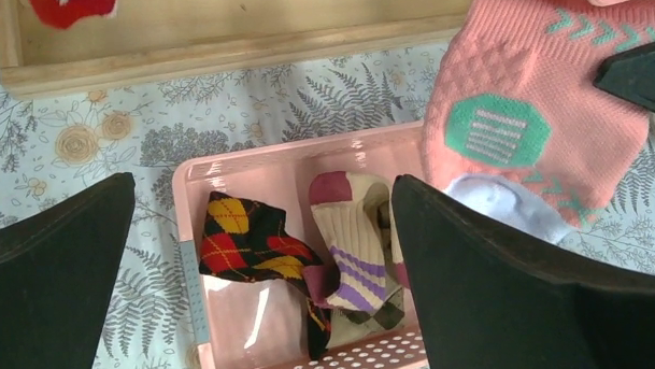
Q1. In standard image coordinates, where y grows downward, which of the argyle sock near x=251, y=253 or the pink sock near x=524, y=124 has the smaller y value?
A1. The pink sock

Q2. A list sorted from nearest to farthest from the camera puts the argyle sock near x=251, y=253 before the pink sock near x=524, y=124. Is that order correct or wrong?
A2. Wrong

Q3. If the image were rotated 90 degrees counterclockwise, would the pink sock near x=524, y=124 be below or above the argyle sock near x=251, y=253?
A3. Above

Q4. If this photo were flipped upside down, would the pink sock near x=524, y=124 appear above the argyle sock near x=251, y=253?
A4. No

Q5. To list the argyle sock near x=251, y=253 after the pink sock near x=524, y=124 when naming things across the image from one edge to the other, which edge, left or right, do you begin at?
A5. Right

